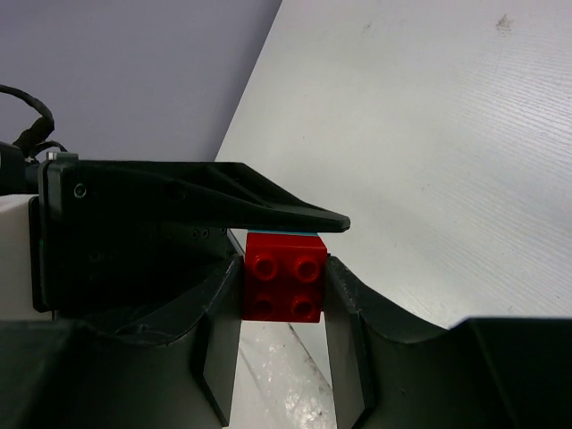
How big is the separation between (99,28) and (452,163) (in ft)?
2.07

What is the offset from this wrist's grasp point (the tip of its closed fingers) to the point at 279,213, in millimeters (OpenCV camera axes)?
(-2, -21, 7)

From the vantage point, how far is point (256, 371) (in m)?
0.55

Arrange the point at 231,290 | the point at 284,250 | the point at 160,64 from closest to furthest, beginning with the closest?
the point at 231,290 → the point at 284,250 → the point at 160,64

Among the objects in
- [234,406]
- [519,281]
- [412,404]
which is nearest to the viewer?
[412,404]

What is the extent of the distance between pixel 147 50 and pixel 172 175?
2.049ft

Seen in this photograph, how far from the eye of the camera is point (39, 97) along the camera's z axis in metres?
0.63

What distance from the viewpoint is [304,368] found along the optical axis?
470mm

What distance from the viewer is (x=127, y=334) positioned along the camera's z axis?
0.07 metres

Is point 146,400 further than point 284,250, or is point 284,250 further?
point 284,250

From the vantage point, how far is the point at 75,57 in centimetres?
62.6

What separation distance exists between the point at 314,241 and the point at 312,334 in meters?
0.36

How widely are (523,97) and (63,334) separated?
1.277 ft

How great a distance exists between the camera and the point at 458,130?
361 mm

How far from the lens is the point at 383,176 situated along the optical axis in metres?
0.43

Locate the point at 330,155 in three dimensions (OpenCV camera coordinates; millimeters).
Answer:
(68, -82, 507)

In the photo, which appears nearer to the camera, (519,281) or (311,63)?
(519,281)

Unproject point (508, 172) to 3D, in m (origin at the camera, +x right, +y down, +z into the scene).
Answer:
(0.205, -0.037, 0.316)

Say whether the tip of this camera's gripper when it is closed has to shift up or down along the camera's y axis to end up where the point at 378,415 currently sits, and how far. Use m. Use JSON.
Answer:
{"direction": "down", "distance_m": 0.017}

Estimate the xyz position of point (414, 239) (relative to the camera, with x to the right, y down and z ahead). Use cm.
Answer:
(14.1, 2.9, 37.8)

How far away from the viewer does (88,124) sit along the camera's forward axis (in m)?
0.69

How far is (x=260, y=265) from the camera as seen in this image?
0.437 feet

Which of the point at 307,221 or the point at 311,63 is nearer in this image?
the point at 307,221

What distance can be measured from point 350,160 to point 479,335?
0.46 meters

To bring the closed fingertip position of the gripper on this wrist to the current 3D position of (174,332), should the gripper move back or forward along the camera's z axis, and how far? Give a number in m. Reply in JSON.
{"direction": "back", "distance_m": 0.079}

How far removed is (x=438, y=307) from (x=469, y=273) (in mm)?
46

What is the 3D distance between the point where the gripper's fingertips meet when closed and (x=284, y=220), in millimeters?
19
